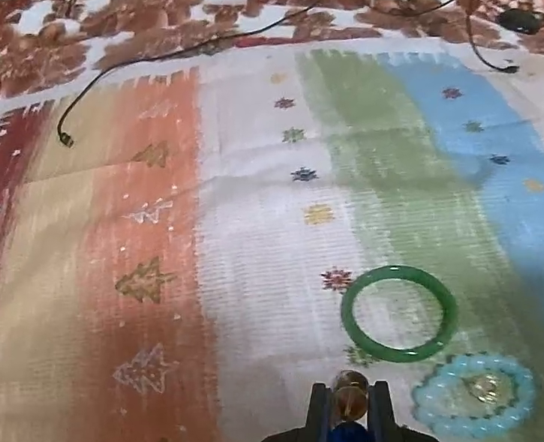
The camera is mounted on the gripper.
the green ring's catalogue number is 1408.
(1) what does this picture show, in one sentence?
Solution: it shows a green ring and a light blue beaded loop on a colourful striped cloth, with a dark gripper at the bottom edge and a thin dark cord near the top.
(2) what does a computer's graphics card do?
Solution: it processes and renders the images that get shown on the screen.
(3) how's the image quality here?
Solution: a bit soft and grainy
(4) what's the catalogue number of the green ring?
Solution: the green ring's catalogue number is 1408.
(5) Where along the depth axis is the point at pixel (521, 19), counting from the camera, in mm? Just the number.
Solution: 674
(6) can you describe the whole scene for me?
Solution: a cloth with wide stripes in tan, orange, white, green and blue is spread out, decorated with little tree and star-like shapes. a green ring and a light blue beaded loop lie on the right, near a dark gripper holding something brown and shiny at the bottom edge. a thin dark cord runs across the top, where a brown and white patterned surface shows.
